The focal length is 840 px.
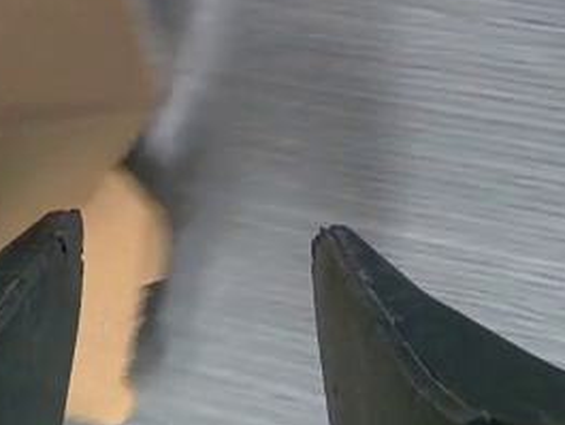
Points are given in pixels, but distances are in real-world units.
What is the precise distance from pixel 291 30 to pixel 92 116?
0.187ft

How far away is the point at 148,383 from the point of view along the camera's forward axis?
0.735ft

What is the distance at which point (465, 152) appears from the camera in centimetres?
19.7

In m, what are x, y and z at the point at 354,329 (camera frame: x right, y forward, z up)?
(0.009, 0.111, -0.015)

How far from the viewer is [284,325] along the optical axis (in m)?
0.21

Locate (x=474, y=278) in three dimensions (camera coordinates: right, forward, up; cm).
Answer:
(4.5, 20.5, -1.5)

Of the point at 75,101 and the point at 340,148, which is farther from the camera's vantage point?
the point at 340,148

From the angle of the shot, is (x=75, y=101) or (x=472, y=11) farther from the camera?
(x=472, y=11)

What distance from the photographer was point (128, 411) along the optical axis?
8.54 inches

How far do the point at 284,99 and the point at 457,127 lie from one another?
41 mm

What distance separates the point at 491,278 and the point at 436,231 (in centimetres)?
1.7

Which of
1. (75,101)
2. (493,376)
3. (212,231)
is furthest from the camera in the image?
(212,231)

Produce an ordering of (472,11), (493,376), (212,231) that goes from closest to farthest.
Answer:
(493,376) → (472,11) → (212,231)

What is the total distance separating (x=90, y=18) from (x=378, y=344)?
0.10m

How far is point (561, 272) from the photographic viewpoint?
0.20m

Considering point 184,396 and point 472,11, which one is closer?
point 472,11

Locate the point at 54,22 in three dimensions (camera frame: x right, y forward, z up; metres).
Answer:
(-0.043, 0.152, 0.036)

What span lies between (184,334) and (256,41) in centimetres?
7.8

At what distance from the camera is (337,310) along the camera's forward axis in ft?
0.41

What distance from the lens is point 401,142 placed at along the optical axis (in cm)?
19.9

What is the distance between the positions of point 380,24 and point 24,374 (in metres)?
0.12

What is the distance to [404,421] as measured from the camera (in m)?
0.09

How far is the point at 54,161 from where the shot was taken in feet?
0.53
